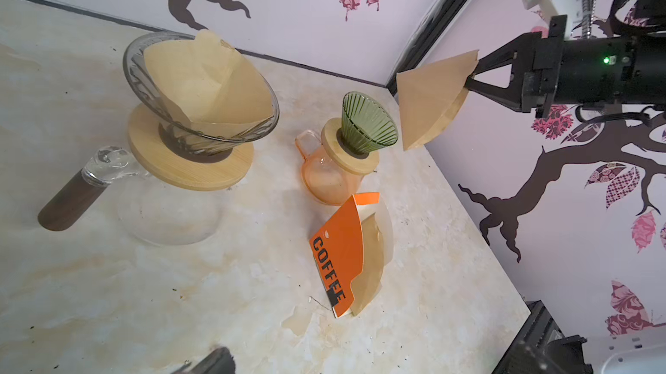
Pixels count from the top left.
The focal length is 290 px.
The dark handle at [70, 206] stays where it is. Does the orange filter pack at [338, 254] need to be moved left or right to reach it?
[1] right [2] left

[2] left

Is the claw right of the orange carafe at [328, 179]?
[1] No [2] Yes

[2] Yes

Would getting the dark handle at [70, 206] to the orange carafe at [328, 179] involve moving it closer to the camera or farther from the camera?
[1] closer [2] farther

[2] farther

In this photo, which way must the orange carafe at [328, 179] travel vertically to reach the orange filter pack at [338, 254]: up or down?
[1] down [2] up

[1] down

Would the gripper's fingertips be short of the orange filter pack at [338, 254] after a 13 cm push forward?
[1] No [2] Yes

[2] Yes

